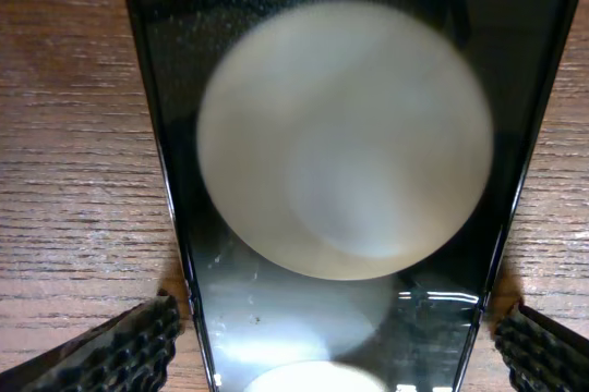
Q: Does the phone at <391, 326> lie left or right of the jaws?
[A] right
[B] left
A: [A]
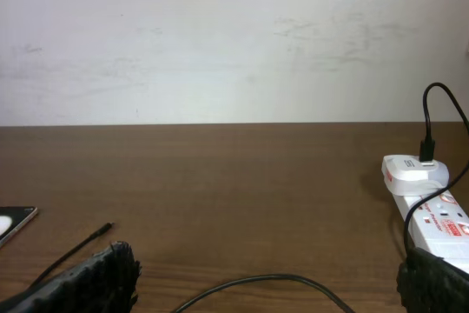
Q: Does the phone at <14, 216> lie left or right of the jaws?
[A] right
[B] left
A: [B]
